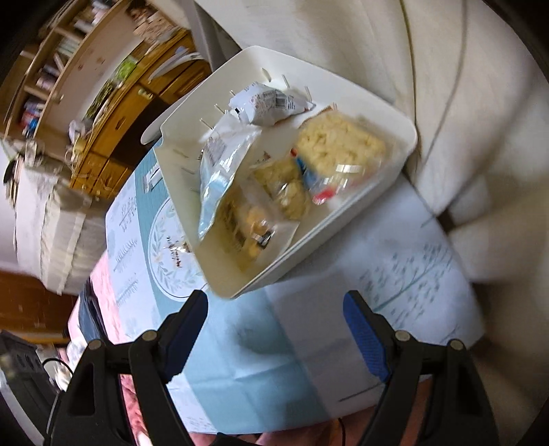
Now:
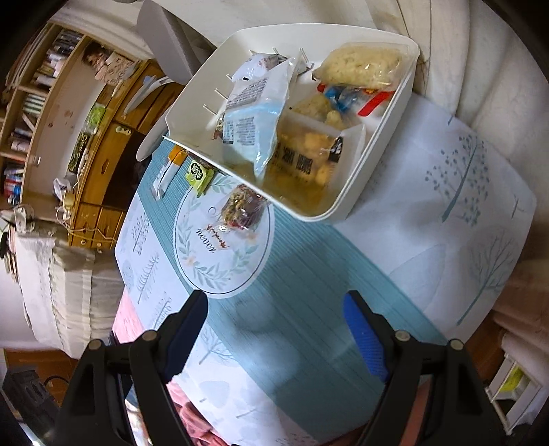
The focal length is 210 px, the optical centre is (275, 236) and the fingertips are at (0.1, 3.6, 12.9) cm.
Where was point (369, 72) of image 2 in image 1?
[329, 168]
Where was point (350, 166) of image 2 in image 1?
[275, 256]
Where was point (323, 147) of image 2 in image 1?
[256, 233]
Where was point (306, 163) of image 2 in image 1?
[241, 238]
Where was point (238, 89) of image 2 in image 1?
[222, 126]
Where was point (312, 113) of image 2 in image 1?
[273, 179]
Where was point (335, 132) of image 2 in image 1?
[273, 219]
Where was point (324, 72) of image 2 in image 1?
[295, 143]
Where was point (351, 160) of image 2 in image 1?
[278, 251]
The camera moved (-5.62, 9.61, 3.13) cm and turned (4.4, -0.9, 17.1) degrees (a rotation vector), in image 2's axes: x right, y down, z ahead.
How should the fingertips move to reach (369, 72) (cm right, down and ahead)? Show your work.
Match in image 1: (329, 168)
Lens distortion: too large to triangulate
Depth by eye ≈ 13.3 cm
Right of the camera ≈ 8.6 cm
Down from the camera ≈ -15.0 cm
From the fingertips = (right, down, depth) - fingertips = (8.6, -15.0, 13.3) - (0.1, 3.6, 12.9) = (8.5, -18.6, 0.4) cm
If I closed now, would that point be between the fingertips? no
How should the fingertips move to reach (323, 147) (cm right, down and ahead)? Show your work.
Match in image 1: (256, 233)
Lens distortion: too large to triangulate
Depth by eye ≈ 17.1 cm
Right of the camera ≈ 4.3 cm
Down from the camera ≈ -7.9 cm
From the fingertips = (right, down, depth) - fingertips = (4.3, -7.9, 17.1) - (0.1, 3.6, 12.9) = (4.2, -11.5, 4.2) cm
If I closed now, would that point be between the fingertips? no
